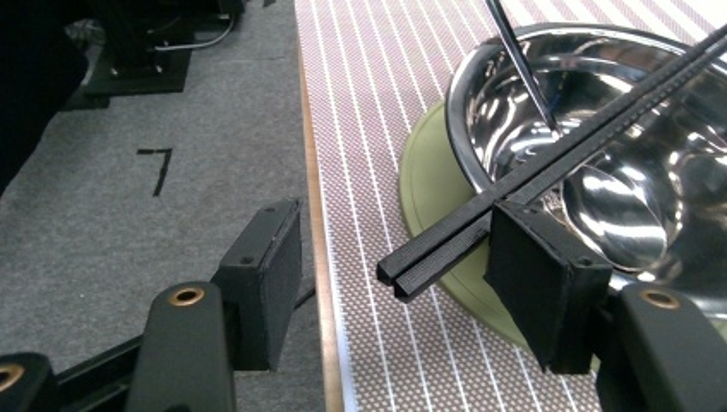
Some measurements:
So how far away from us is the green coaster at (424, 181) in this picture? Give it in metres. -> 0.178
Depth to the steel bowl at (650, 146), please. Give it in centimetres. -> 17.7
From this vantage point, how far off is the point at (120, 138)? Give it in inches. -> 43.1
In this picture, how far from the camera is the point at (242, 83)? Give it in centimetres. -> 122.3
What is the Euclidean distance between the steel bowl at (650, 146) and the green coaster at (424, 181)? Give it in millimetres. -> 110
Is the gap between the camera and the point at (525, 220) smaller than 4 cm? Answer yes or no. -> No.
